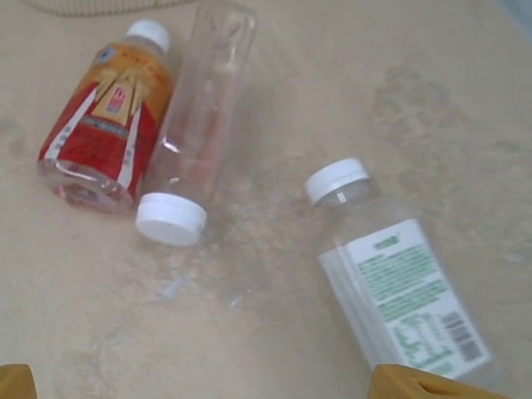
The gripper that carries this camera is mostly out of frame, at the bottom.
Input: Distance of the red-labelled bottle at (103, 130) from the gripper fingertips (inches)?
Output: 7.8
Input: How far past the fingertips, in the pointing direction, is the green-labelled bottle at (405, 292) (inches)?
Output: 6.4
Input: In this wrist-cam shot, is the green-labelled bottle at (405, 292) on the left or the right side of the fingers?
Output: right
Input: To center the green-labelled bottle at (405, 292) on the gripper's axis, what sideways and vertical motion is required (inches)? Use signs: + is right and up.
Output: 4.7, -3.7
